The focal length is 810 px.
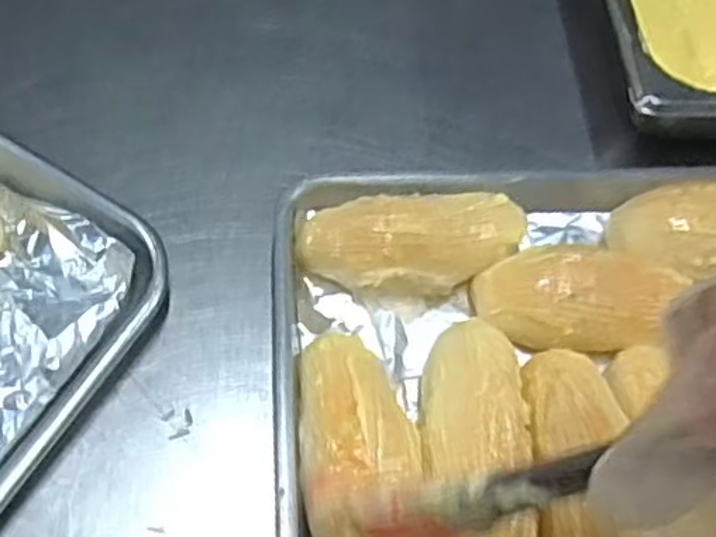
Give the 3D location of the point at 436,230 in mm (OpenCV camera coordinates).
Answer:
(34, -18, 393)

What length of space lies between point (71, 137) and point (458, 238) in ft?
0.72

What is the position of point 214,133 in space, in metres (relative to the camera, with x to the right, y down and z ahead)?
(-0.082, -0.077, 0.454)

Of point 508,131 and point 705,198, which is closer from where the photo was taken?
point 705,198

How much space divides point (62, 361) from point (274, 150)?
168mm

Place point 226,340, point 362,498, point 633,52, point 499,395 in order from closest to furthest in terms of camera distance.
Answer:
point 362,498
point 499,395
point 226,340
point 633,52

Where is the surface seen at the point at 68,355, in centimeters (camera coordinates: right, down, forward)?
(-13.7, 4.2, 36.6)

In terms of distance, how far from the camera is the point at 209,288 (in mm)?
409

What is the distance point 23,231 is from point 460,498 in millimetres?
271

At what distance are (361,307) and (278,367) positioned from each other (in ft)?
0.19

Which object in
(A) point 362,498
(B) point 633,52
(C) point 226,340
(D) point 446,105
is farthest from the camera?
(D) point 446,105

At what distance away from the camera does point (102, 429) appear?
365 millimetres

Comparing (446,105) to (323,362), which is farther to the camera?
(446,105)

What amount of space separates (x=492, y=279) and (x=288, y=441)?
12.4 centimetres

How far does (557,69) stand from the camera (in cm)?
50.2

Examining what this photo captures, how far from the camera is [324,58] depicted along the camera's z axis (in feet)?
1.61

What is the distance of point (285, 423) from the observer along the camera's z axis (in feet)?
1.16

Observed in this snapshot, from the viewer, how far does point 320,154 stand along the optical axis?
456mm

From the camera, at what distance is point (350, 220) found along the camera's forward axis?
393mm

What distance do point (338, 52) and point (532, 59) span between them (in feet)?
0.37

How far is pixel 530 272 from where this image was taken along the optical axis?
0.39 metres

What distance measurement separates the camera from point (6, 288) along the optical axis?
1.263ft

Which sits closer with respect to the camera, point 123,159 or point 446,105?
point 123,159
